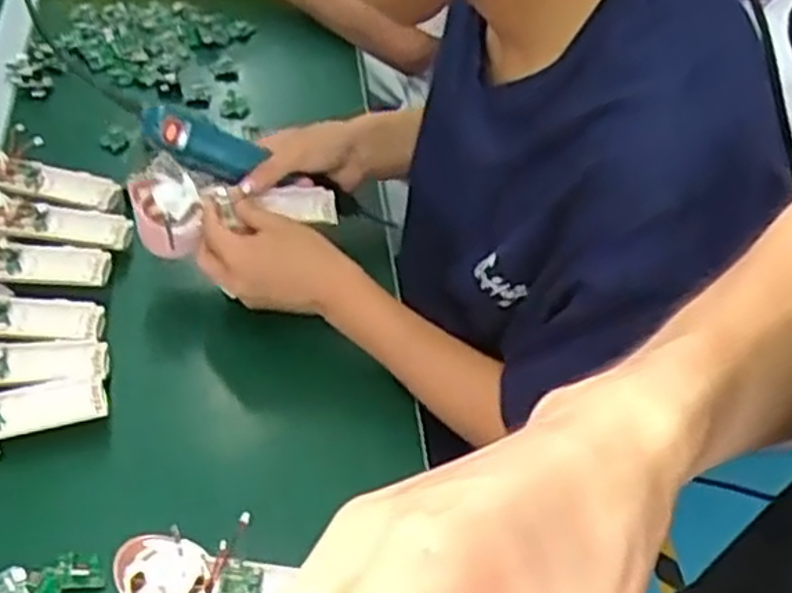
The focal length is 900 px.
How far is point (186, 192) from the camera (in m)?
0.772
